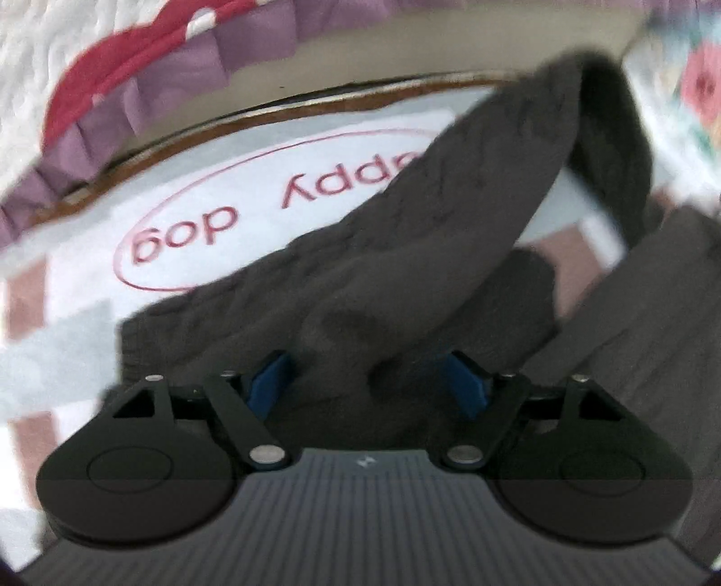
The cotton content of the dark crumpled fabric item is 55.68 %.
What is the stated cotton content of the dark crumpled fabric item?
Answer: The cotton content of the dark crumpled fabric item is 55.68 %.
Please report the distance between the lens and the surface at [139, 390]. No need to be exact. Answer in a sentence.
Answer: From where the picture was taken, the surface at [139, 390] is about 8 centimetres away.
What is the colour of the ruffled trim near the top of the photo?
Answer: Purple
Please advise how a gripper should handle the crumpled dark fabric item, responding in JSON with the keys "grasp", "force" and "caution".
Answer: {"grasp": "pinch a raised fold of the fabric", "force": "gentle but firm enough to prevent slipping", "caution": "lift slowly and avoid catching the cloth underneath"}
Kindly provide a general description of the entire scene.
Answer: A crumpled dark fabric item, apparently a garment, lies over a patterned cloth bearing printed lettering inside an oval outline. Other textiles, including a ruffled trim and a floral-patterned fabric, are visible towards the top of the view. The gripper's dark jaws extend into the lower part of the photo.
The red oval logo @ [253, 221]: less than 43 centimetres from camera? (yes/no)
Answer: yes
Which has the lower depth value, the surface at [628, 194] or the point @ [180, 76]? Answer in a sentence.
Answer: From the camera's viewpoint, the closer of the surface at [628, 194] and the point @ [180, 76] is the point @ [180, 76].
